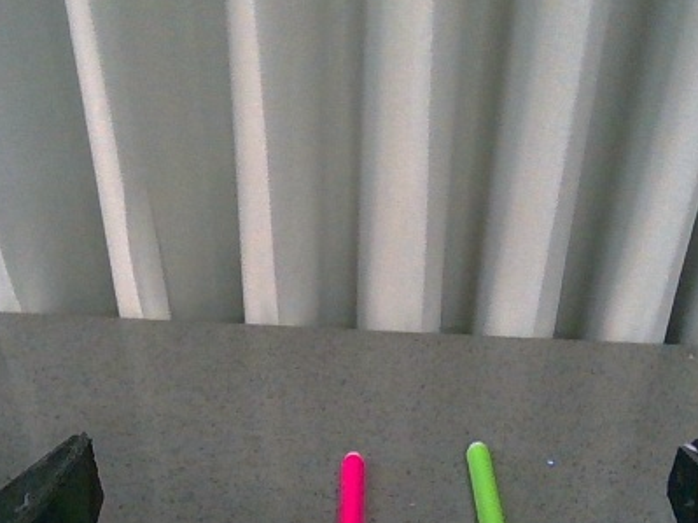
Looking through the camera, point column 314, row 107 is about 0.589 m away.
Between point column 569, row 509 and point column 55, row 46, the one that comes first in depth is point column 569, row 509.
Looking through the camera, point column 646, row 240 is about 0.600 m away.
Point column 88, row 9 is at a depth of 0.515 m.
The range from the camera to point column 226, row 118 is 0.608 m.
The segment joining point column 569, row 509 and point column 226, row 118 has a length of 0.411 m.
